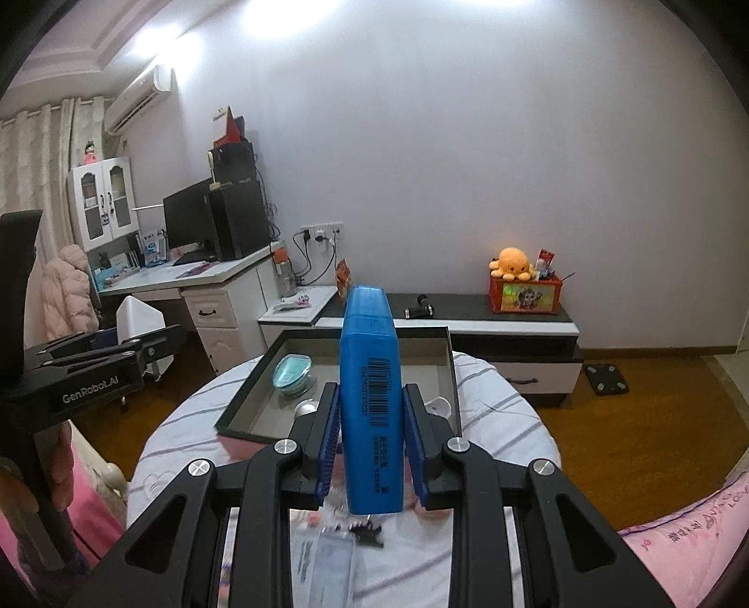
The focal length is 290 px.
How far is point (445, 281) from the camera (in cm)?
143.7
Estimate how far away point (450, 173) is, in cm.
118.3
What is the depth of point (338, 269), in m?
1.364
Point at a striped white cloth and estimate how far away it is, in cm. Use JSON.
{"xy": [417, 552], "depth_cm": 19.7}
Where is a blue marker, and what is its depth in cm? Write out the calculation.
Location: (370, 359)
Endpoints: (341, 401), (401, 398)
Size in pixels = √((401 − 341)² + (401 − 398)²) = 60 px
Actual size ≈ 2.3 cm
Depth = focal length × actual size ÷ size in pixels = 290 × 2.3 ÷ 60 = 11.1 cm
